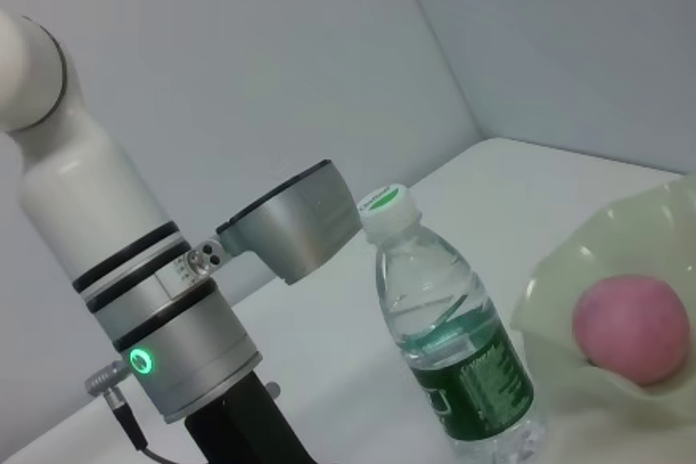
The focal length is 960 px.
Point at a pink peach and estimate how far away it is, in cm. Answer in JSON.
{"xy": [629, 326], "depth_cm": 54.0}
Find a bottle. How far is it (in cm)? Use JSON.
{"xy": [457, 356], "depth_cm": 52.8}
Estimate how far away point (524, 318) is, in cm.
59.9
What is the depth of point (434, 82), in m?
1.006
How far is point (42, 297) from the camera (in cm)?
89.1
